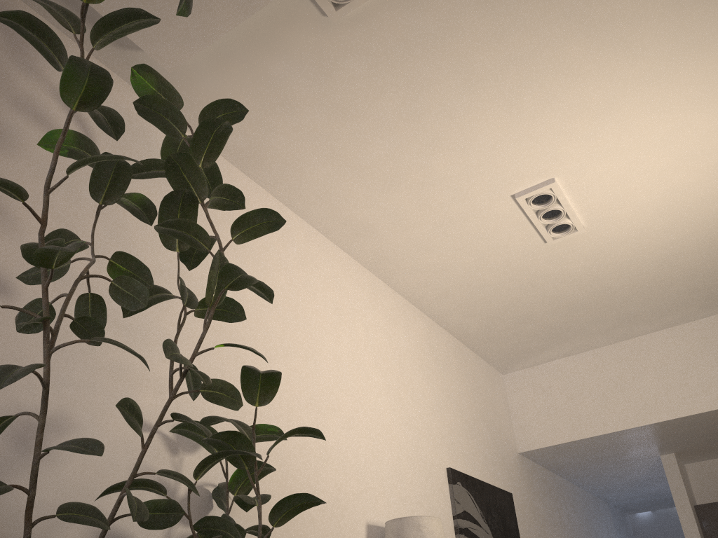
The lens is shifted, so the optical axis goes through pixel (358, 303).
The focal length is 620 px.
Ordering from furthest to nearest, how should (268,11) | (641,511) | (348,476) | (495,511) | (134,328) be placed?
(641,511), (495,511), (348,476), (268,11), (134,328)

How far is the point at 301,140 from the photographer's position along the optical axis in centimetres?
335

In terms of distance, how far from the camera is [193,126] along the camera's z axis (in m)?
3.22

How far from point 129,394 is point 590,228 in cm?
320

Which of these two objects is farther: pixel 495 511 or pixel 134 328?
pixel 495 511

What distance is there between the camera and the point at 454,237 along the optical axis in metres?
4.23

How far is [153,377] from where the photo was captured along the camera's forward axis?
2506 mm

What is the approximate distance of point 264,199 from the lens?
3.64 meters

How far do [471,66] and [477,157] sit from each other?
654mm

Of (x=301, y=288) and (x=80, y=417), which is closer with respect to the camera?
(x=80, y=417)

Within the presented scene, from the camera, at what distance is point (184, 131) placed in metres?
2.36

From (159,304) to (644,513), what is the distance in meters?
9.02

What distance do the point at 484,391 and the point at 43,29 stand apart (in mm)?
4957

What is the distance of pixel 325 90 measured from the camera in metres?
3.07

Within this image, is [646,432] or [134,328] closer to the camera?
[134,328]

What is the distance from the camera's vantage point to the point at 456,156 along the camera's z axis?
3535 mm

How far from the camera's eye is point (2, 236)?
2.14 metres

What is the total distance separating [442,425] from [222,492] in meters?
2.53

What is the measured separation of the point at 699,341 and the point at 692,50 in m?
3.28

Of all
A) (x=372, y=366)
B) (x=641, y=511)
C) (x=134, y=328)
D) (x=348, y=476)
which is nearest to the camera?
(x=134, y=328)

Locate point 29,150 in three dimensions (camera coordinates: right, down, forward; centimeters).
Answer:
(-125, -58, 236)

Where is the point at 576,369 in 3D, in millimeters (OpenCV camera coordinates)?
(2113, 645, 6026)

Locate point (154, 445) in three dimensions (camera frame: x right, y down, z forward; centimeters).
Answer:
(-79, 55, 240)
